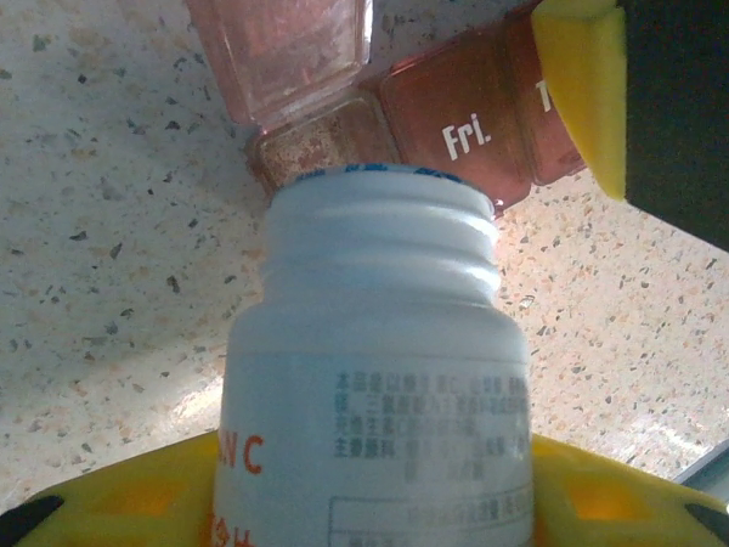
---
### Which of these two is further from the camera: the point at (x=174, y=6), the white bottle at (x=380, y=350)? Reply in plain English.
The point at (x=174, y=6), it's more distant.

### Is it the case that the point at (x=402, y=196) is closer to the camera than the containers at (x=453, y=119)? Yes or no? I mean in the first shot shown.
yes

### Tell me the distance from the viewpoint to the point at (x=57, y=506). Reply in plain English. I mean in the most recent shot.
6.2 cm from the camera.

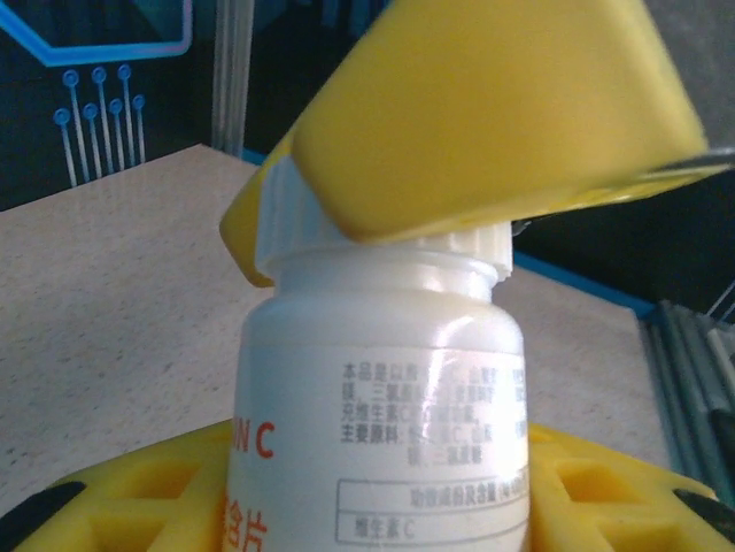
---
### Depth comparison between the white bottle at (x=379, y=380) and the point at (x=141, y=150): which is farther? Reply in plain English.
Probably the point at (x=141, y=150).

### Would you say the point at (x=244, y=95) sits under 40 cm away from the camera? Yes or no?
no

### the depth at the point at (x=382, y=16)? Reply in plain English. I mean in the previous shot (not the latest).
Around 11.0 cm.

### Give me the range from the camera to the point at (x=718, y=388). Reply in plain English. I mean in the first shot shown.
20.3 cm.

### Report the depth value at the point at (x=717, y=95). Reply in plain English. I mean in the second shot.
Roughly 4.6 cm.

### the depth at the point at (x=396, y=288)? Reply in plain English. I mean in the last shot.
The depth is 6.0 cm.

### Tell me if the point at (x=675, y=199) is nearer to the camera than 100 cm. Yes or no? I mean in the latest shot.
yes

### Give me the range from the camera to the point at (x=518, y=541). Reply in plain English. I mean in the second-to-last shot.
Estimated at 6.1 cm.

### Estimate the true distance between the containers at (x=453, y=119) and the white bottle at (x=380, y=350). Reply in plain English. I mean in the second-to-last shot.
It comes to 6.3 cm.

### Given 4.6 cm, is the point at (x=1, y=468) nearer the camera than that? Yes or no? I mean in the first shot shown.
no

